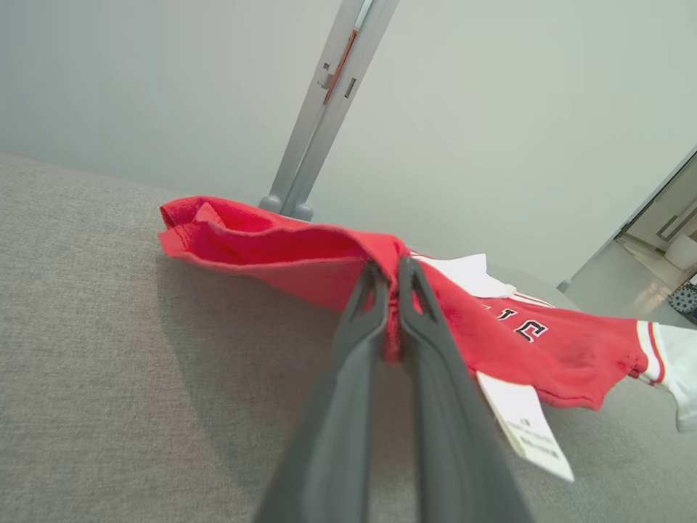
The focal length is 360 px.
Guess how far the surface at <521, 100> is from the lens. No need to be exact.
0.69 m
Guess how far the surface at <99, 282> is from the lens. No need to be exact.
0.24 m
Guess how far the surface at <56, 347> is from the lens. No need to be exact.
0.20 m
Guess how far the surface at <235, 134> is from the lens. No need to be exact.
0.61 m
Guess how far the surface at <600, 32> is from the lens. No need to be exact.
0.63 m
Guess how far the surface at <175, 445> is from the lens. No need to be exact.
0.19 m
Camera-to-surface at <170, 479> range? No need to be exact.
0.17 m
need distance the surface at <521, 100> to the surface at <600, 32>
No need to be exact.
0.19 m
